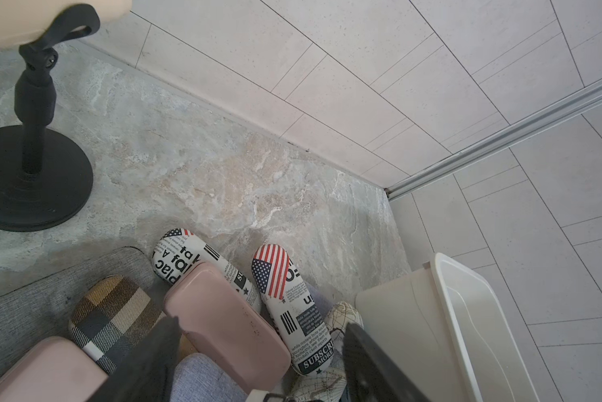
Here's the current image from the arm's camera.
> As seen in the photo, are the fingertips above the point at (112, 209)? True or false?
False.
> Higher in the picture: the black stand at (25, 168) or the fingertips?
The black stand at (25, 168).
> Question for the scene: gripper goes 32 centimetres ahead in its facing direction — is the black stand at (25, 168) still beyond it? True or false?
False.
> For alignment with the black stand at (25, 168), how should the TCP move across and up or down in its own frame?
23.9 centimetres to the left / 3.2 centimetres down.
